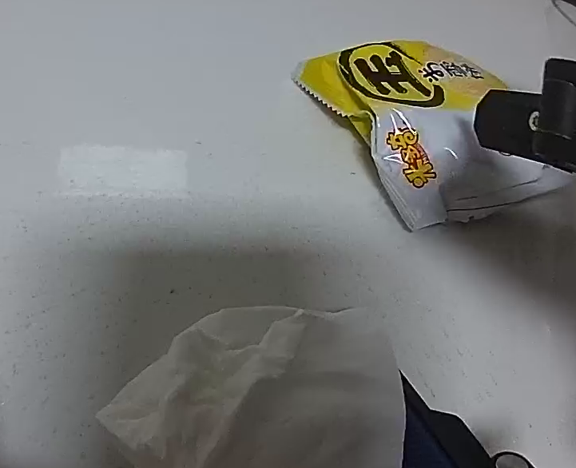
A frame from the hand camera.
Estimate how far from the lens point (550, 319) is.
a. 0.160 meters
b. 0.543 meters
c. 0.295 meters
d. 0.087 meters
a. 0.160 meters
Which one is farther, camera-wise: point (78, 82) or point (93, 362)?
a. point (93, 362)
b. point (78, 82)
b. point (78, 82)
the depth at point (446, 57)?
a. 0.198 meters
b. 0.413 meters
a. 0.198 meters
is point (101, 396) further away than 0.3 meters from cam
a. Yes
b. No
b. No
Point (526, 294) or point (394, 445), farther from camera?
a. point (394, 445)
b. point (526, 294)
b. point (526, 294)
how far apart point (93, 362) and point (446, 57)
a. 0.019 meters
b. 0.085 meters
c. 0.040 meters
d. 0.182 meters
d. 0.182 meters
